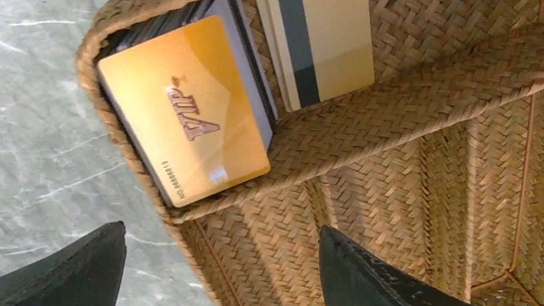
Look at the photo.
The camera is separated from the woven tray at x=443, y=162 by 10.8 in.
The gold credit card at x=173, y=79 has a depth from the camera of 7.3 in.
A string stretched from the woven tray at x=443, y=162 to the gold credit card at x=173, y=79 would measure 7.2 in.
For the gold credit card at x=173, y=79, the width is 2.2 in.
